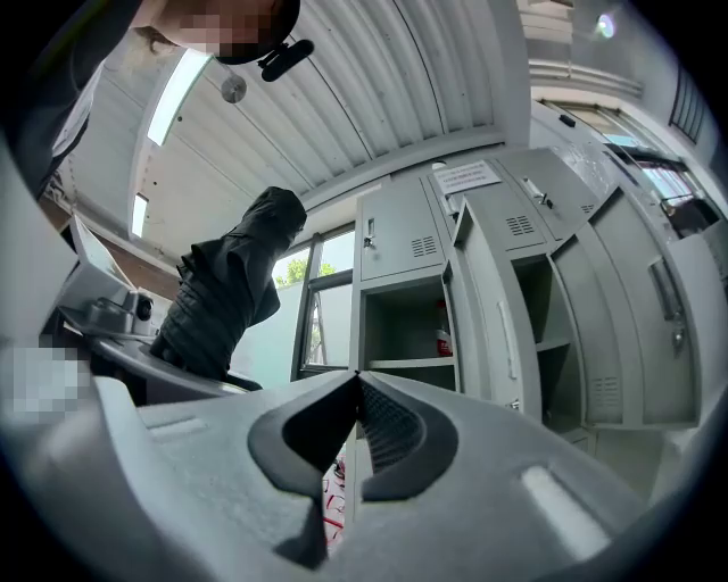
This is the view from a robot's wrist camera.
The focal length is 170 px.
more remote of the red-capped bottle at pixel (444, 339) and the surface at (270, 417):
The red-capped bottle at pixel (444, 339).
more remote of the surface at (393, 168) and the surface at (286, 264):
The surface at (286, 264).
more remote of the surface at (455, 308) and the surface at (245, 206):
The surface at (245, 206).
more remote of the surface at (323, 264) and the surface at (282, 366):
The surface at (323, 264).
